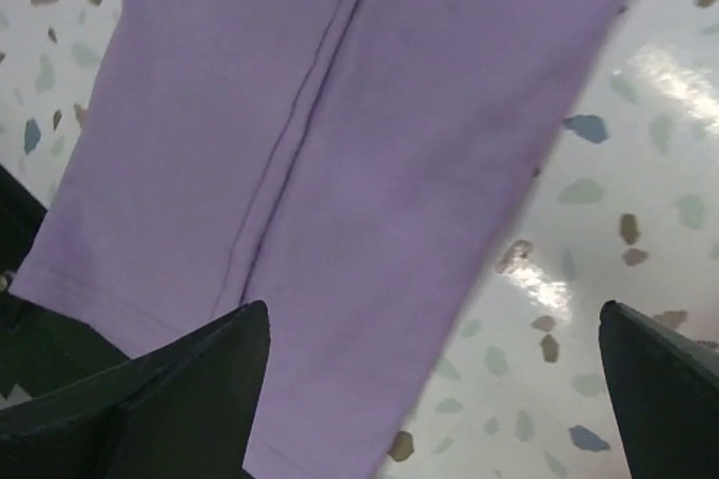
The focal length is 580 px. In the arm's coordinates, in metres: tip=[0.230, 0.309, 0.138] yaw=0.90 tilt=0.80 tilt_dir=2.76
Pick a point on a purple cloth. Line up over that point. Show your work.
Purple cloth: pixel (341, 77)
Spot straight below the gripper: (512, 256)
Gap right in the image ≈ -0.084 m
Gap up in the image ≈ 0.085 m
Image right, in the arm's axes = (cos(yaw), sin(yaw)) = (cos(0.90), sin(0.90)) = (0.622, 0.783)
Image up, in the arm's axes = (-sin(yaw), cos(yaw)) = (-0.783, 0.622)
Move = gap right × image right + gap up × image up = -0.084 × (0.622, 0.783) + 0.085 × (-0.783, 0.622) = (-0.119, -0.013) m
Target = tip + move = (0.230, 0.309) + (-0.119, -0.013) = (0.111, 0.296) m
Length of the move = √((-0.119)² + (-0.013)²) = 0.120 m
Lined up before moving (within 0.02 m)? 0.120 ≥ 0.02, so no
